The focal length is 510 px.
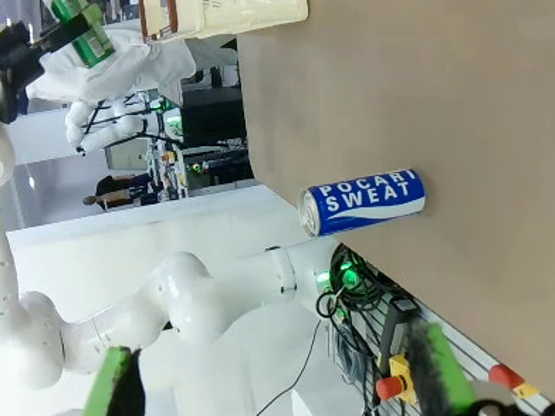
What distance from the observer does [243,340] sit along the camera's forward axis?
7.380 feet

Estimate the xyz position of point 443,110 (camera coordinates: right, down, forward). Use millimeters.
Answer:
(164, -97, 479)

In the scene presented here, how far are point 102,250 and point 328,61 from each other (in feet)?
4.895

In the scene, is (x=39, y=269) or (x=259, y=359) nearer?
(x=39, y=269)

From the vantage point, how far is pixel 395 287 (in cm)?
90.1

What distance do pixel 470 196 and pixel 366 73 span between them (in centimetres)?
22.1

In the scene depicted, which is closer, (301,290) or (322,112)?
(322,112)

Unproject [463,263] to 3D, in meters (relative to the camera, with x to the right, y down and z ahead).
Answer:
(0.190, 0.057, 0.496)

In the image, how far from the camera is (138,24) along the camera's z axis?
1.826 m

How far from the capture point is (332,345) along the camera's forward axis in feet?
4.223

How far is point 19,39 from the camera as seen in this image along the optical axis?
2.040ft

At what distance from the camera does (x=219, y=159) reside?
12.500 ft

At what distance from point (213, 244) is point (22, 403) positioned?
111.2cm

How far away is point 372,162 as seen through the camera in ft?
2.099

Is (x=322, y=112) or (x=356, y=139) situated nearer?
(x=356, y=139)

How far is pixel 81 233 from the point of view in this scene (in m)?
1.898

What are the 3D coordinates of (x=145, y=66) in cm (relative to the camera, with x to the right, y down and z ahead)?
(-49.1, -52.7, 180.8)

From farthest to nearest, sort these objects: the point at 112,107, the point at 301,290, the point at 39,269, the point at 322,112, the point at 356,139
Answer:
the point at 112,107
the point at 39,269
the point at 301,290
the point at 322,112
the point at 356,139

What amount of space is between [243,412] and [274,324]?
0.495 metres

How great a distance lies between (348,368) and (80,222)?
1.379 meters

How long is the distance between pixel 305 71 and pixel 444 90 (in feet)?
1.126

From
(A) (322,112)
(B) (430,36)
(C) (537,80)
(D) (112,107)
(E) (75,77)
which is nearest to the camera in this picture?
(C) (537,80)

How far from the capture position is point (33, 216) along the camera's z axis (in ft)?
17.980
